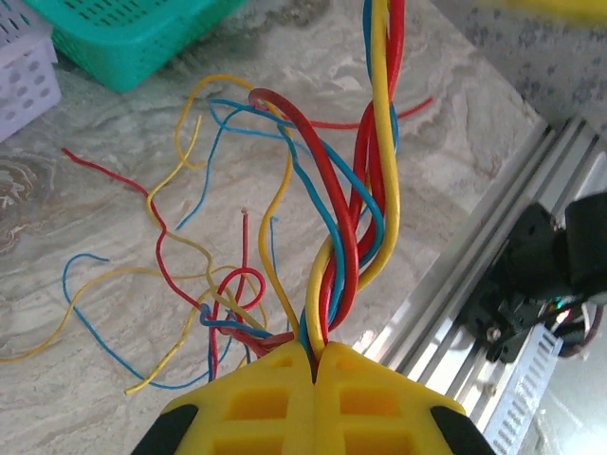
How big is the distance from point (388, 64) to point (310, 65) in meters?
0.35

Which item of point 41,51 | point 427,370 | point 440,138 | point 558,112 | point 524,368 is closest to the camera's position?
point 41,51

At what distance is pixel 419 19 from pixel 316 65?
0.649ft

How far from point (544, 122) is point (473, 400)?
0.42m

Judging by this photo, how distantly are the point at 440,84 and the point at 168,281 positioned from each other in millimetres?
401

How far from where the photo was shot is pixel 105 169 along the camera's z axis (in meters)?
0.30

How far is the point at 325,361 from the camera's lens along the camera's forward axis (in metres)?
0.08

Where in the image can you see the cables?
(356, 209)

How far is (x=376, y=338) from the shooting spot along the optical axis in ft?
1.09

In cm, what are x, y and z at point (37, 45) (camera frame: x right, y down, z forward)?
(-17.0, -11.5, 23.1)

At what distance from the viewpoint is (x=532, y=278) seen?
362mm

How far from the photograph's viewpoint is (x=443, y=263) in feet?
1.26

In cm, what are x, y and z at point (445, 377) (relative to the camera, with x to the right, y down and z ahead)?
(12.8, 13.9, 34.4)

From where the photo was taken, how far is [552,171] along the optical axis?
49.6 cm

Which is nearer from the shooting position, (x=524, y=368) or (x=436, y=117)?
(x=524, y=368)

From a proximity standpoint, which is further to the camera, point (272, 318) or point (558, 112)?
point (558, 112)

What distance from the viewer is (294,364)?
80 mm

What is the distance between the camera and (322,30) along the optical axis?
0.43 metres
